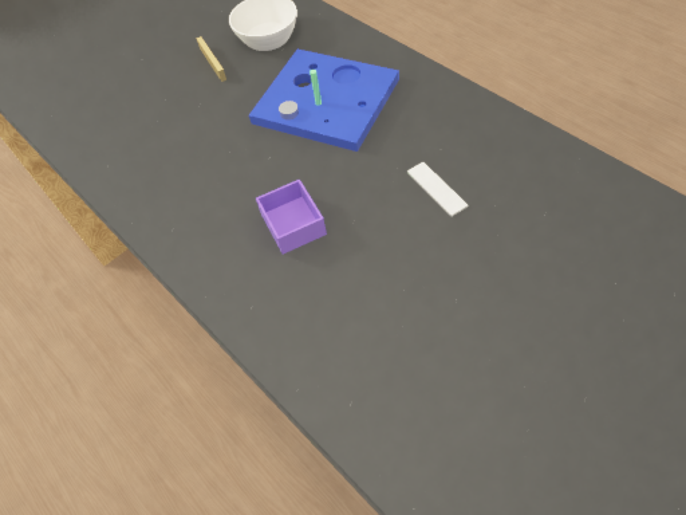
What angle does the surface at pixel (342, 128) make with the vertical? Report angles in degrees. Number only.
90

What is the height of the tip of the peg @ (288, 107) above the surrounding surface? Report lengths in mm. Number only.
11

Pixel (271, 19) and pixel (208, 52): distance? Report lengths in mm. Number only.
129

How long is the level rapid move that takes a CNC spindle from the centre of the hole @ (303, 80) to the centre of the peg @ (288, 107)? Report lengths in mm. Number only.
69

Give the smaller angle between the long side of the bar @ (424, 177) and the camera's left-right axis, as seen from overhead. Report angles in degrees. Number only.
57

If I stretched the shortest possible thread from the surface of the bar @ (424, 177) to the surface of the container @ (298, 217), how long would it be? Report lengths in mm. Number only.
133

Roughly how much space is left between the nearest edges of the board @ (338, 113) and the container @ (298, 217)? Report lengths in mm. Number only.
93

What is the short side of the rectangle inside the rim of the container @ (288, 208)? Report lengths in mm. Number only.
54

